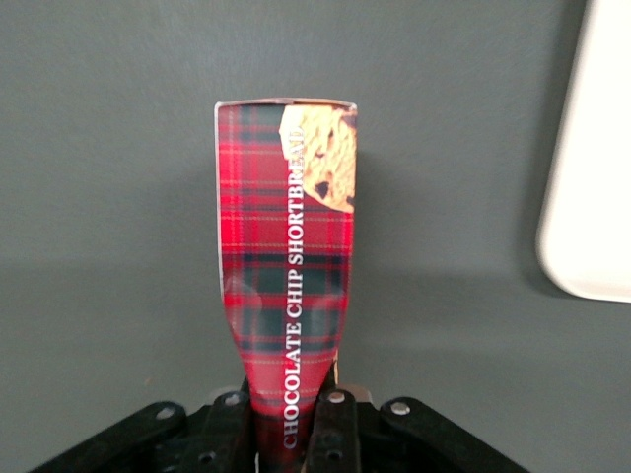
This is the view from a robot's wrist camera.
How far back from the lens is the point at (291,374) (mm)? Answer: Approximately 114 mm.
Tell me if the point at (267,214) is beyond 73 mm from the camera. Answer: Yes
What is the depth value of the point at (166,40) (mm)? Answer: The point at (166,40) sits about 167 mm away.
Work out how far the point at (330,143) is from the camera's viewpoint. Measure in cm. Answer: Its depth is about 10.3 cm.
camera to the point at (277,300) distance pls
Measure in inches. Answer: Looks like 4.3 in.
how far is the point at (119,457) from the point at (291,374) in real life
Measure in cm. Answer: Approximately 4.7 cm.
